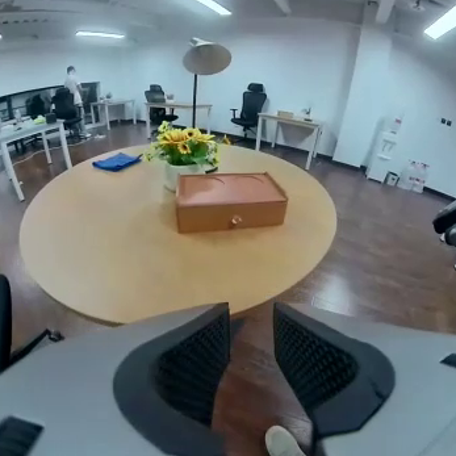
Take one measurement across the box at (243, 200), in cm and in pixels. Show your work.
Real span ≈ 23.0 cm
Edges: (175, 204), (286, 198)
Span in pixels = √((286 − 175)² + (204 − 198)²) = 111 px
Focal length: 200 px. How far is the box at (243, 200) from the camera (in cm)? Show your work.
Depth = focal length × real span ÷ span in pixels = 200 × 23.0 ÷ 111 = 41.4 cm
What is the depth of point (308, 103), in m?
3.347
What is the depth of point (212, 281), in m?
0.300
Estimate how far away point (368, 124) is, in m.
3.053
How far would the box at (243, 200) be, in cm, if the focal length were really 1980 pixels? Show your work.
Depth = focal length × real span ÷ span in pixels = 1980 × 23.0 ÷ 111 = 410.3 cm
